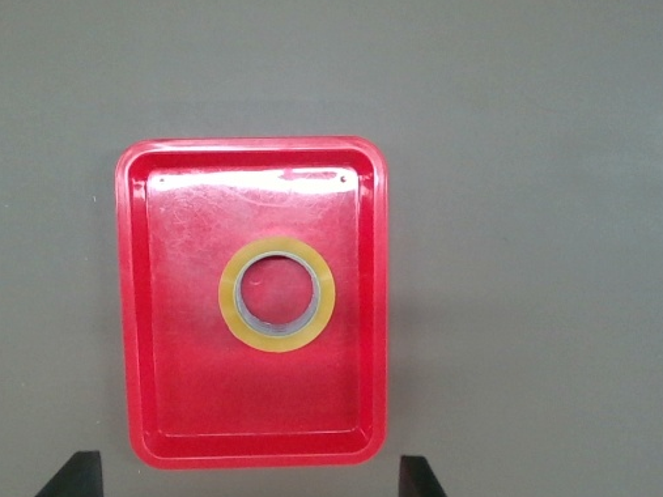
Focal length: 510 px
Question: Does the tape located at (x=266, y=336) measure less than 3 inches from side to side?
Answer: No.

